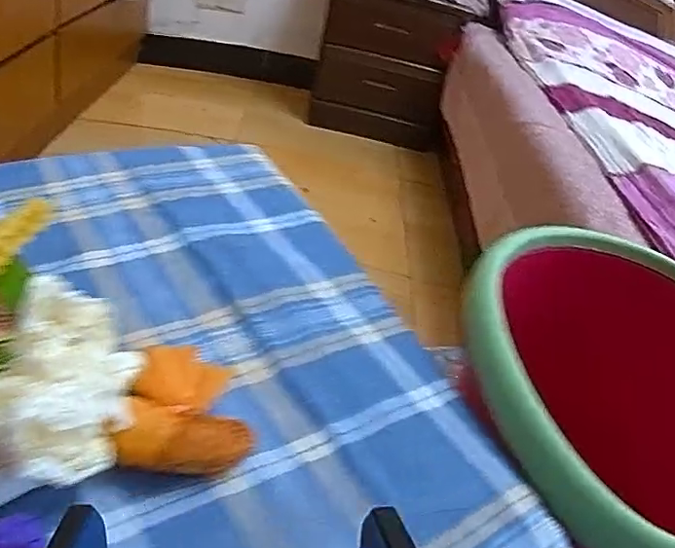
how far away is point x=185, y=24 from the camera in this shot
Approx. 206.1 cm.
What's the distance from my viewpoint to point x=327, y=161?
Approx. 175.1 cm.
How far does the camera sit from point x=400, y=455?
Approx. 24.6 cm.
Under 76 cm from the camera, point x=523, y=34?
Nope.
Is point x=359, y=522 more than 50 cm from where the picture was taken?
Nope.
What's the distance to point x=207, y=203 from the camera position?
Approx. 37.1 cm.
